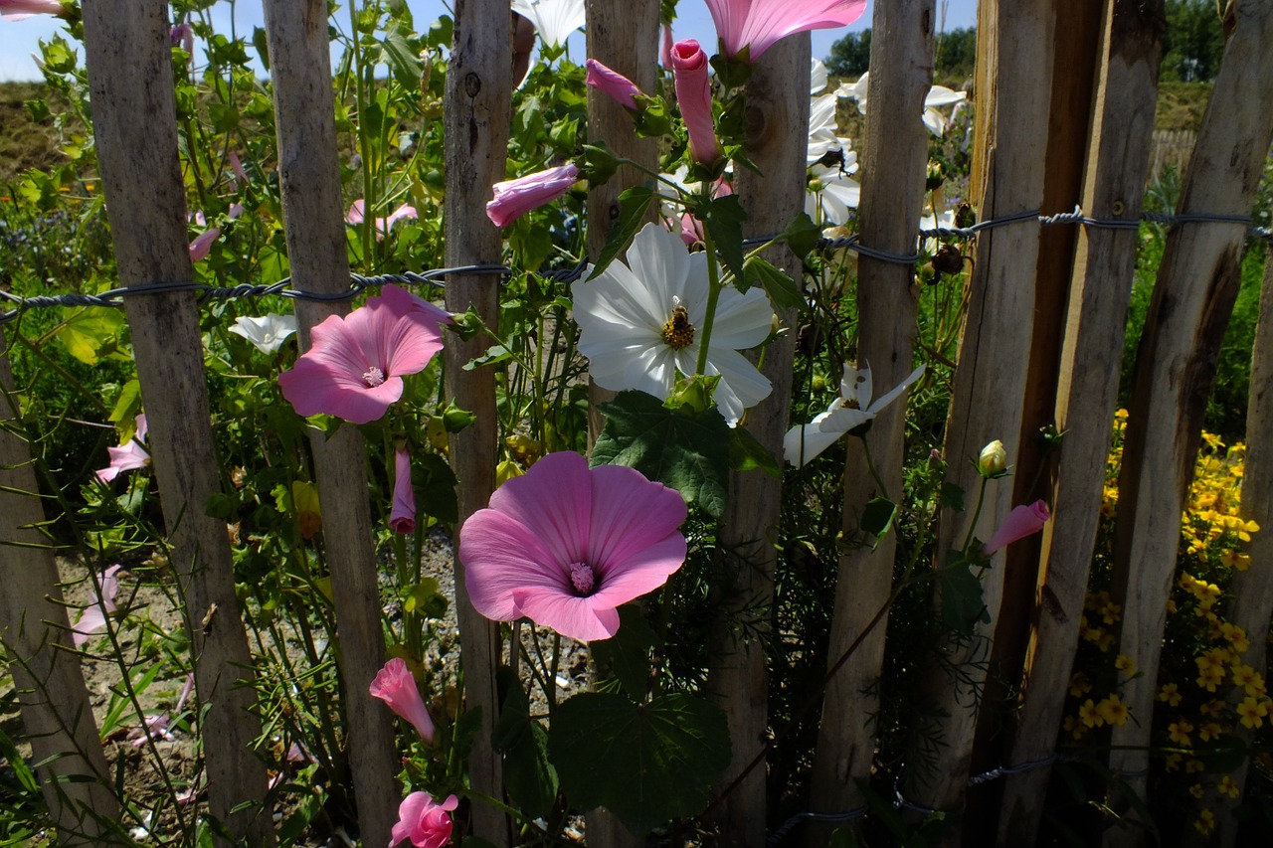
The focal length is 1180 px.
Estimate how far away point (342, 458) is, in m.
0.521
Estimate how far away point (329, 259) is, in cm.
49.5
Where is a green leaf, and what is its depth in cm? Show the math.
Location: (639, 756)
Opposite edges: (549, 749), (728, 761)
Size in the image = sqrt((728 - 549)^2 + (761 - 749)^2) = 179 px
Actual size: about 7.2 cm
Depth = focal length * actual size / size in the image = 1180 * 7.2 / 179 = 47.5 cm
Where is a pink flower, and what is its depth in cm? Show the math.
Location: (572, 547)
Opposite edges: (464, 572), (684, 518)
Size in the image = sqrt((684 - 464)^2 + (572 - 518)^2) = 227 px
Actual size: about 8.2 cm
Depth = focal length * actual size / size in the image = 1180 * 8.2 / 227 = 42.6 cm
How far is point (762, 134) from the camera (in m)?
0.516
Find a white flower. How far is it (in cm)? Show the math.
Location: (669, 323)
Opposite edges: (576, 282), (769, 385)
Size in the image = sqrt((769 - 576)^2 + (385 - 282)^2) = 219 px
Actual size: about 8.9 cm
Depth = focal length * actual size / size in the image = 1180 * 8.9 / 219 = 48.0 cm
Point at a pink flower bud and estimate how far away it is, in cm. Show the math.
Location: (695, 98)
Opposite edges: (684, 41), (707, 163)
Size in the image = sqrt((707 - 684)^2 + (163 - 41)^2) = 124 px
Actual size: about 4.3 cm
Depth = focal length * actual size / size in the image = 1180 * 4.3 / 124 = 40.9 cm
